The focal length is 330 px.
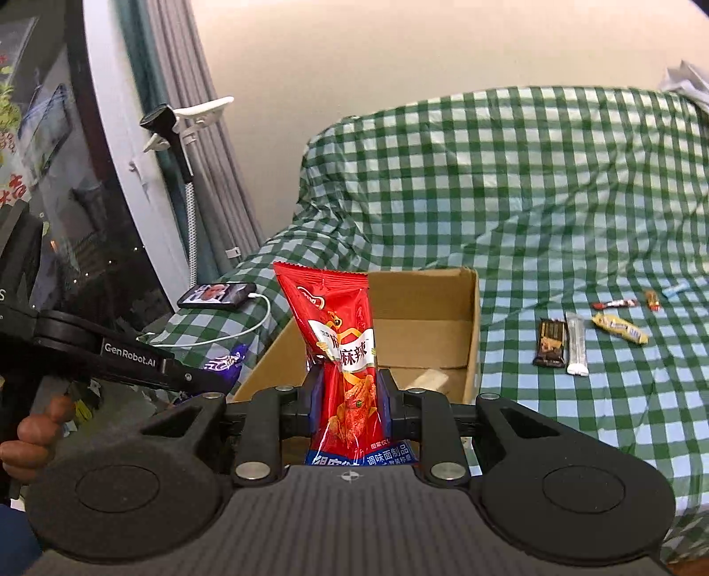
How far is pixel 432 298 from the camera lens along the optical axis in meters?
0.582

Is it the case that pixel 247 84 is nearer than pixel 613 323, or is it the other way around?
pixel 613 323

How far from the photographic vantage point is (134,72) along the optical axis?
0.744 meters

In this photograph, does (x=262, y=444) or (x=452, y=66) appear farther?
(x=452, y=66)

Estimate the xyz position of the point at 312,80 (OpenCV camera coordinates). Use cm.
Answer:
(-12.5, -70.1, 90.9)

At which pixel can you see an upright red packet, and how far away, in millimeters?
[343, 350], 133 millimeters

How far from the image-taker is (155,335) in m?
0.508

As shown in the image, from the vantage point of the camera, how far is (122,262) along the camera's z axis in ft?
4.393

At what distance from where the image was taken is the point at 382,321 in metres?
0.640

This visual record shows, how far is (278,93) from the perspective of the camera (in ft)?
3.173

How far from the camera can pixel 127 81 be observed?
77.1 cm

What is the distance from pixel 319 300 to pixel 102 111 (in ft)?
4.221

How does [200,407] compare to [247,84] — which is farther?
[247,84]

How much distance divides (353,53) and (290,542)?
110.7cm

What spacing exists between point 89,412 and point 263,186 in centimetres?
158.3

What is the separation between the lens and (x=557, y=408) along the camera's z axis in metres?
0.380

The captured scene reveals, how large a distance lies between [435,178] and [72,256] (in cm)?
161.6

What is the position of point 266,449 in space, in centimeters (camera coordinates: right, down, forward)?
(-1.8, 3.3, 6.4)
